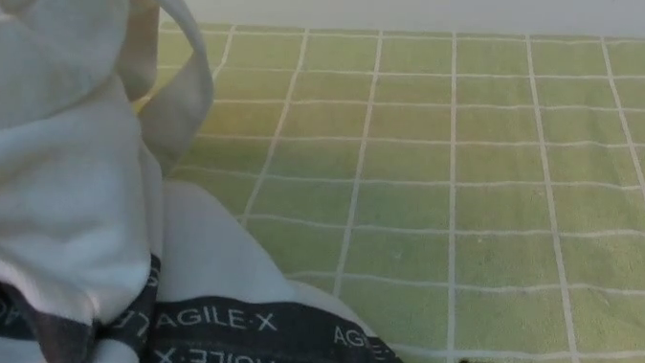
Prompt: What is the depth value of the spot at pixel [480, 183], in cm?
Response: 42.6 cm

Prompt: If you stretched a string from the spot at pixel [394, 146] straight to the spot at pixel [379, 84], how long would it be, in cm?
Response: 7.0 cm

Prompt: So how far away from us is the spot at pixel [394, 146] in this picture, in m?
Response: 0.461 m

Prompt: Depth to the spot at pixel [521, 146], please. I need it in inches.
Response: 17.8 in

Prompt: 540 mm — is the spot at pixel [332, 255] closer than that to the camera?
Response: yes

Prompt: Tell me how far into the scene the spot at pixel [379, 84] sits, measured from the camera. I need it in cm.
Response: 52.0 cm

